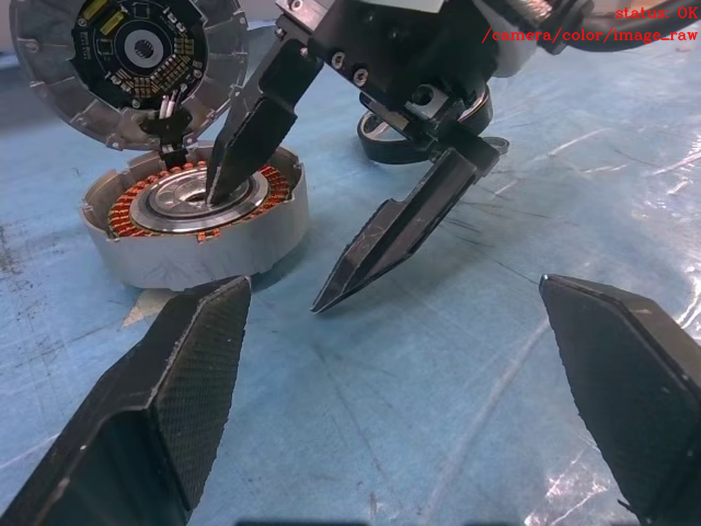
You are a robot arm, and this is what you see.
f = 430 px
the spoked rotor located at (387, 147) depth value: 25.1 centimeters
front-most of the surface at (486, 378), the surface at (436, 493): the surface at (436, 493)
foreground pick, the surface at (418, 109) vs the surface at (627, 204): the surface at (418, 109)
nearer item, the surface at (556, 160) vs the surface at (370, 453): the surface at (370, 453)
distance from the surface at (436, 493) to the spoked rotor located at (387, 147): 19.1 centimeters
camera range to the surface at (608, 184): 22.8 centimeters
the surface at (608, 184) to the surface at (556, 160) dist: 3.5 centimeters
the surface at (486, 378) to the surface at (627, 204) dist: 13.7 centimeters
